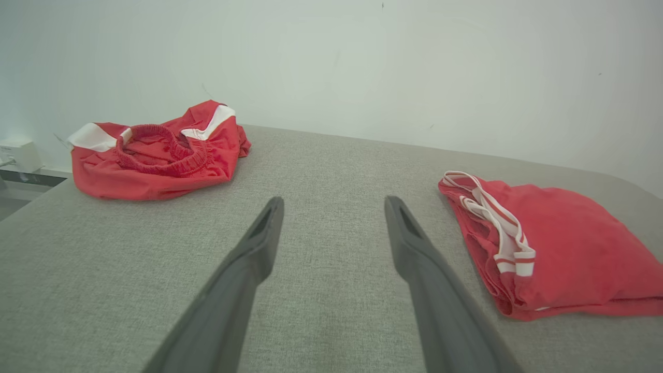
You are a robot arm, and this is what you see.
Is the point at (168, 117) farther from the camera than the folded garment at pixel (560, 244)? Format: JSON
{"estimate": true}
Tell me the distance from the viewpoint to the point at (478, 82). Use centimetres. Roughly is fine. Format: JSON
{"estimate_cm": 60}
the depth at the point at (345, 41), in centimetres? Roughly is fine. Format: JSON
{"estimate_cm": 56}
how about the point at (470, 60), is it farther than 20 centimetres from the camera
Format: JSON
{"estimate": true}
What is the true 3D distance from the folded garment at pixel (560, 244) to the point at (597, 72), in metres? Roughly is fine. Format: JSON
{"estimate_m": 0.65}
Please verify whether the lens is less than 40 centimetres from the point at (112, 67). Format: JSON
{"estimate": false}
